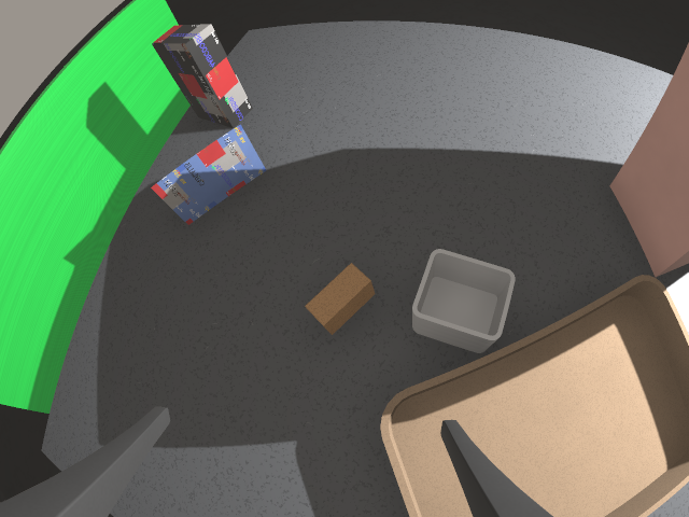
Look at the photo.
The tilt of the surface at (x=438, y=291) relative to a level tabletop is 0 degrees.
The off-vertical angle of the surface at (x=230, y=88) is 0 degrees.
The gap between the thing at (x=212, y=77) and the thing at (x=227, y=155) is 1.8in.
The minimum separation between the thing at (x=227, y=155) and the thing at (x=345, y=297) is 6.9in.
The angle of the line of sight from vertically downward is 27 degrees.
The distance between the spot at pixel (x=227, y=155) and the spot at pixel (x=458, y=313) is 10.8in.
